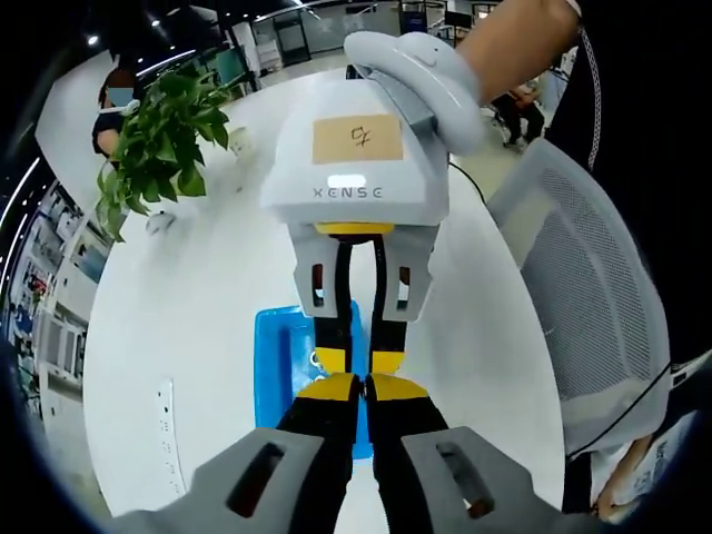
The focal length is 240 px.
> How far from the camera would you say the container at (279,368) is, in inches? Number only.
10.3
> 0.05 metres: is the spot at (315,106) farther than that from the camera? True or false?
True
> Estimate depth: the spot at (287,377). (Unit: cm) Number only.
25.9
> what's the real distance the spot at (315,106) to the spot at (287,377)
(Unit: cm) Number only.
28.3
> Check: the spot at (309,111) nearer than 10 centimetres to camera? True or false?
True
